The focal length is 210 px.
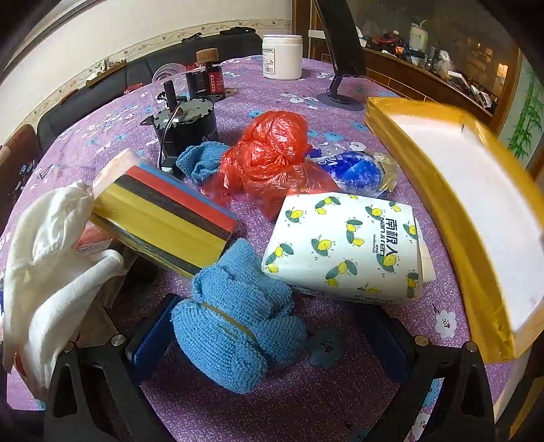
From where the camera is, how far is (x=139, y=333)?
0.068 metres

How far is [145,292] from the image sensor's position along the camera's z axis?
114mm

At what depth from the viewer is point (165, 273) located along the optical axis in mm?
122

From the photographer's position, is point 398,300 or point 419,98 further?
point 419,98

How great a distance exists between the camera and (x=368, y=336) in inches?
3.44

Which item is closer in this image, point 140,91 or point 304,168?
point 304,168

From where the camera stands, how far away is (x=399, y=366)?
57 millimetres

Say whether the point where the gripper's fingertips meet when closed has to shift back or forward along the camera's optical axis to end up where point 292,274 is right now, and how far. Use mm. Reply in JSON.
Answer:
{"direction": "back", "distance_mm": 40}

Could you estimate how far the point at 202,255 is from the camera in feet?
0.346

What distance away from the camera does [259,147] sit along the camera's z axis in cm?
11.6

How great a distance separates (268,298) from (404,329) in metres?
0.062

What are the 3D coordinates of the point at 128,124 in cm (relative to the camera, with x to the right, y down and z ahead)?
(-24.6, -19.3, 26.7)

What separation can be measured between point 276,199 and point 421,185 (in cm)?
12.8

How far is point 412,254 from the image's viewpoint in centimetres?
7.6

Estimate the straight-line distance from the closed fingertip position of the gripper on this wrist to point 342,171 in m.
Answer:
0.094

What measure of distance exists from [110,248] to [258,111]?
241 millimetres

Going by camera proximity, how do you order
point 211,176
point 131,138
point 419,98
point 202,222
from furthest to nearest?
point 419,98
point 131,138
point 211,176
point 202,222

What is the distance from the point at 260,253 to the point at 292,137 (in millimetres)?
73

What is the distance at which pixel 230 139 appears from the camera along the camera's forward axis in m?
0.199

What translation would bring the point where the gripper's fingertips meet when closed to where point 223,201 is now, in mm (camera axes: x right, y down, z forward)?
(-31, -59, 8)

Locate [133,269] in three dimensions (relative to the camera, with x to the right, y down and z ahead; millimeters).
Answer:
(-92, 23, 120)

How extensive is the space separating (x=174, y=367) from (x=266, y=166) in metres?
0.125

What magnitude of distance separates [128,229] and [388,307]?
0.154 meters

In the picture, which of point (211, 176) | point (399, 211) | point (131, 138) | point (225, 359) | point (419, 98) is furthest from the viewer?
point (419, 98)

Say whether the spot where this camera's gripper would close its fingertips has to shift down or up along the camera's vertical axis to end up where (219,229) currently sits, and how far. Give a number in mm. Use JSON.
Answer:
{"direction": "up", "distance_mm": 39}

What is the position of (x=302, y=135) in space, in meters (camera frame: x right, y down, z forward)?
(0.020, -0.058, 0.113)

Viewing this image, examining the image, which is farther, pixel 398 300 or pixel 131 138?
pixel 131 138
